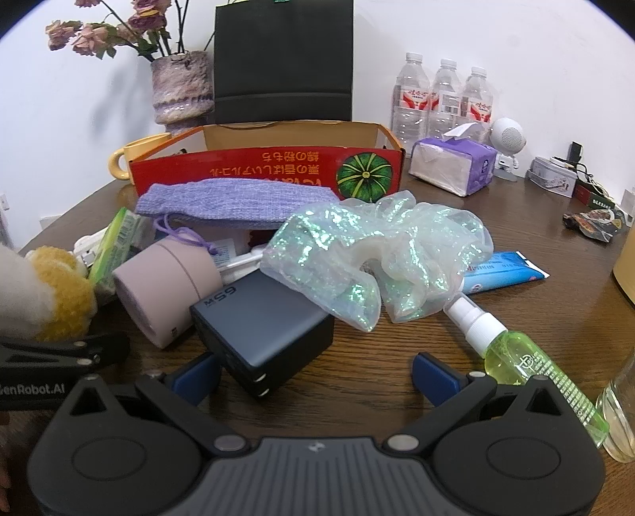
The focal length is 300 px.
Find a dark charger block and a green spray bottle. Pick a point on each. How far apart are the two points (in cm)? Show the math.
Dark charger block: pixel (262, 337), depth ≈ 13.0 cm
Green spray bottle: pixel (524, 361), depth ≈ 11.8 cm
Offset in the image plane ≈ 12.9 cm
Depth offset = 13.0 - 11.8 = 1.2 cm
Distance = √(offset in the image plane² + depth offset²) = √(12.9² + 1.2²) = 13.0 cm
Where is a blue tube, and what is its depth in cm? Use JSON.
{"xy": [504, 270], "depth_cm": 20.0}
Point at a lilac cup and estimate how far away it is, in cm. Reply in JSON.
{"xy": [167, 290], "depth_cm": 13.8}
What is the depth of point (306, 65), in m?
0.390
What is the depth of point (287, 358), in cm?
13.3
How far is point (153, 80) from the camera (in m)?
0.410
